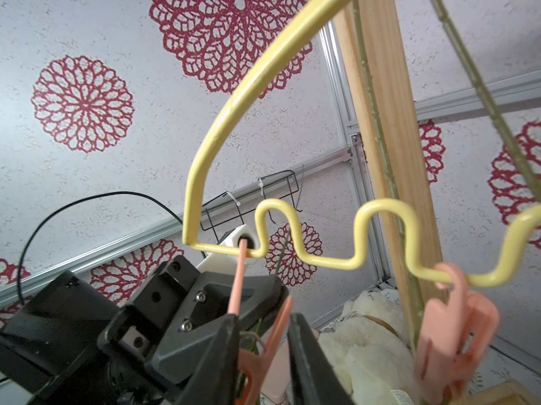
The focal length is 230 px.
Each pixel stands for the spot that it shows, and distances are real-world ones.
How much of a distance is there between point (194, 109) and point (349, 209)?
0.479 m

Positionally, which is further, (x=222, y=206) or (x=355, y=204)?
(x=355, y=204)

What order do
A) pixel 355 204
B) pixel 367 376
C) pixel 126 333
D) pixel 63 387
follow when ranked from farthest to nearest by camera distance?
pixel 355 204 → pixel 367 376 → pixel 63 387 → pixel 126 333

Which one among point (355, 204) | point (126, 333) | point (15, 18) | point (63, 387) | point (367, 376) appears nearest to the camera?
point (126, 333)

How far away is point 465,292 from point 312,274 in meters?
0.568

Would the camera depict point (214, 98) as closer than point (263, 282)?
No

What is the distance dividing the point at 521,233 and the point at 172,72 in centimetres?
55.7

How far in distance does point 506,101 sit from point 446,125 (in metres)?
0.106

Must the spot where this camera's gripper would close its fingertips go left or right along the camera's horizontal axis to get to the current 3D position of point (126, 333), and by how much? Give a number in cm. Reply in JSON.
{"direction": "left", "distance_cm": 8.6}

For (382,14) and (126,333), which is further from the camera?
(382,14)

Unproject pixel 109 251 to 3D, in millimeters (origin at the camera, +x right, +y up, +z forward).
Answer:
(-340, -95, 466)

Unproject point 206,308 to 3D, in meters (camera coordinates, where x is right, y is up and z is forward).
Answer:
(-0.045, -0.069, 0.158)

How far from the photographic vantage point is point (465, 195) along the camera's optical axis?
42.3 cm

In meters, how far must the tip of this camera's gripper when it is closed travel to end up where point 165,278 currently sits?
0.103

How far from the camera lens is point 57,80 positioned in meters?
0.411

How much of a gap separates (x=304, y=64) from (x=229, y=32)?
0.191 m

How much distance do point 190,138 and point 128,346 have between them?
1.421 ft

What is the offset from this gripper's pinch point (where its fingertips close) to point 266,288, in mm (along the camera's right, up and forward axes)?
(0, 2, 39)

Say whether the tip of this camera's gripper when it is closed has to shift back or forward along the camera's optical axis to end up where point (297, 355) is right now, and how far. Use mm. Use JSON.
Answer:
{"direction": "back", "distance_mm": 18}

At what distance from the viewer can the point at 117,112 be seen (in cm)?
44.9

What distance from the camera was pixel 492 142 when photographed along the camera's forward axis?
356 millimetres

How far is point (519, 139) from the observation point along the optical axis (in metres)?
0.328

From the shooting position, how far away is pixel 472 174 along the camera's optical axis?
399 mm

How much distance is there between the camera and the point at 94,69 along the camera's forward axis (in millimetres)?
427

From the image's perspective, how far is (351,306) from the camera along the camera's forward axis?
1.705 ft

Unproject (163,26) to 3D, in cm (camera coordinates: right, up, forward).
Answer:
(-22.1, 34.0, 45.3)

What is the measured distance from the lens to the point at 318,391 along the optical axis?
0.205 feet
